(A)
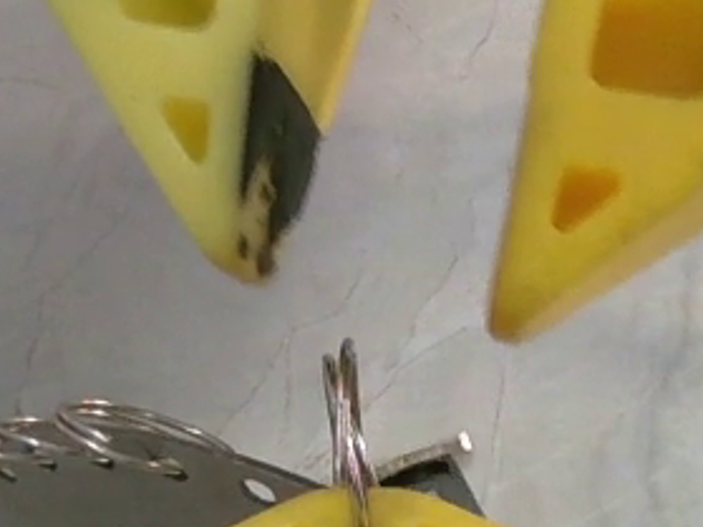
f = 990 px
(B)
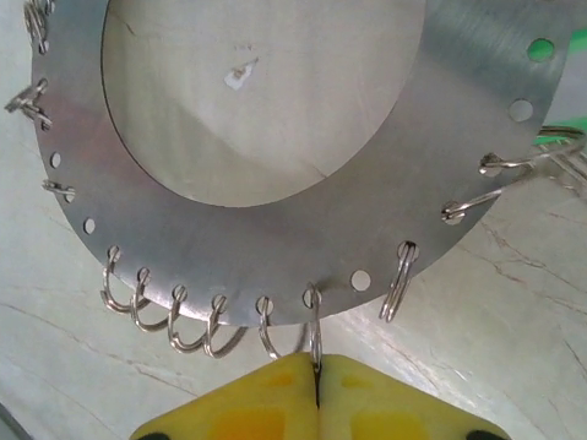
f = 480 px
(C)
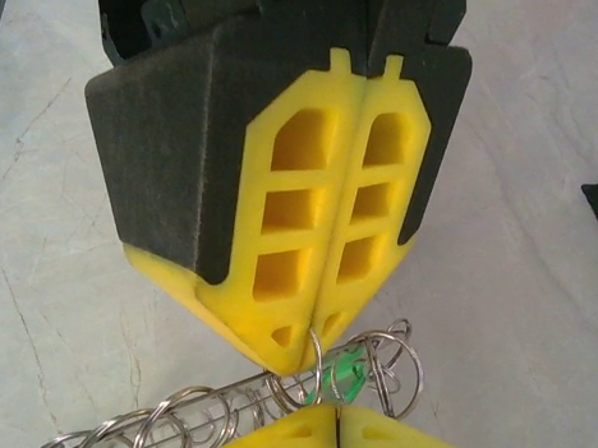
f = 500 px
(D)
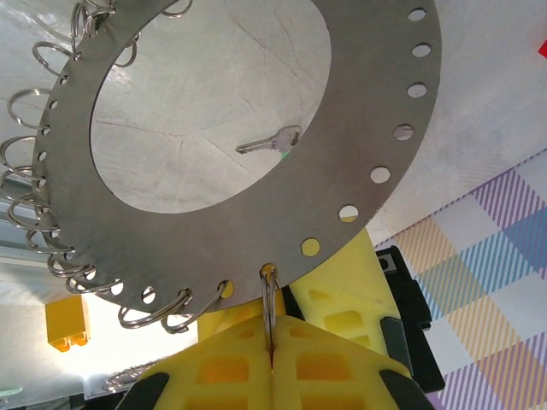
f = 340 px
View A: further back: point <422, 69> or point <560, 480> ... point <422, 69>
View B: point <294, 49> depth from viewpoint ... 12.4 cm
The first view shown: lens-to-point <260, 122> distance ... 9.1 cm
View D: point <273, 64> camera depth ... 20.2 cm
